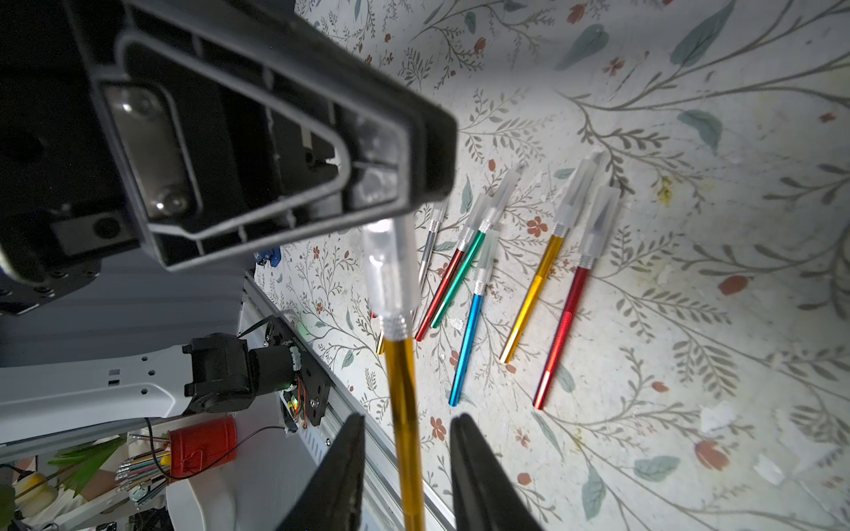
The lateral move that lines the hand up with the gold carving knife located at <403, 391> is 3 mm to the left.
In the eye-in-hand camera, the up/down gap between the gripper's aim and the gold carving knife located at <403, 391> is 21 mm up.
